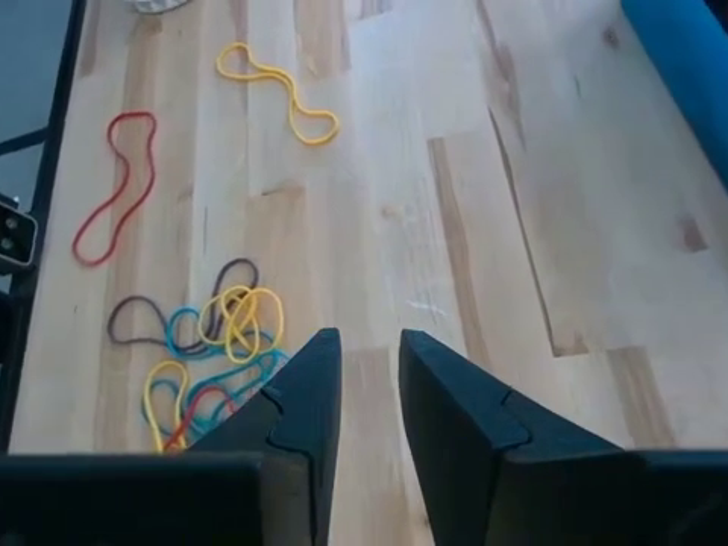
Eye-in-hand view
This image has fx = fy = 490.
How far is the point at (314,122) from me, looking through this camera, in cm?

36.4cm

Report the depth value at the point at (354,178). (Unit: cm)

33.8cm

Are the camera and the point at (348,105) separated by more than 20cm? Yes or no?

Yes

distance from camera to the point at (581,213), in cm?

29.2cm

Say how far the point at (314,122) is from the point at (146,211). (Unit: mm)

147mm

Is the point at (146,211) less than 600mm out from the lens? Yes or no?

Yes

